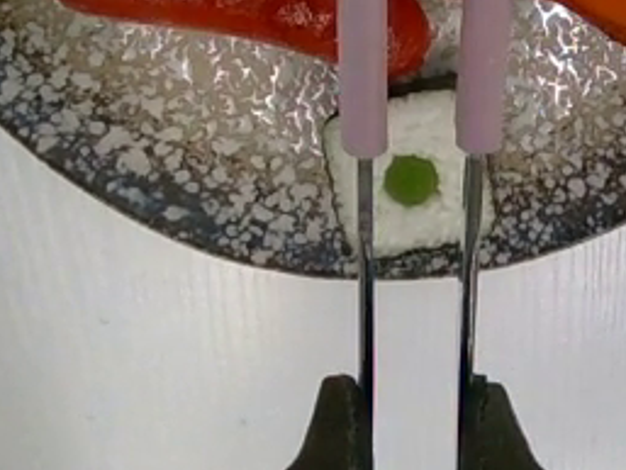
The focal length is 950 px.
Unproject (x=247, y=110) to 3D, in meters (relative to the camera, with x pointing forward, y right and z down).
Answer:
(0.269, -0.017, -0.034)

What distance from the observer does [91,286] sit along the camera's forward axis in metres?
0.310

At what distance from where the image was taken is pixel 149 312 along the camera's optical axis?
31.2cm

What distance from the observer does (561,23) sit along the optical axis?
0.811ft

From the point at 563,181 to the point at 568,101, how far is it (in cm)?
2.2

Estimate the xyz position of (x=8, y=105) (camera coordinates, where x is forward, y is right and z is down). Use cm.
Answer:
(26.4, -7.9, -3.4)

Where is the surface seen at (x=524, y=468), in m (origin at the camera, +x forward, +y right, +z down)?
(0.103, 0.024, 0.026)

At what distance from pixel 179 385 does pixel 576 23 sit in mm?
173

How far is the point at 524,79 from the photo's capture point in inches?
10.02

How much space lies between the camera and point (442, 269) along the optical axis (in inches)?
10.56

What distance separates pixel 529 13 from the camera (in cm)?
24.7

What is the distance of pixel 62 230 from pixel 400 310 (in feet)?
0.349

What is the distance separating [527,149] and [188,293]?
0.381 ft

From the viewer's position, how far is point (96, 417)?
1.096ft

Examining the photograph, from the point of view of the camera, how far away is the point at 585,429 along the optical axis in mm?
312

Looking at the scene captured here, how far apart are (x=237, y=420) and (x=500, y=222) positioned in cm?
12.0

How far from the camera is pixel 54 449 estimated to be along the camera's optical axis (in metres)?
0.343
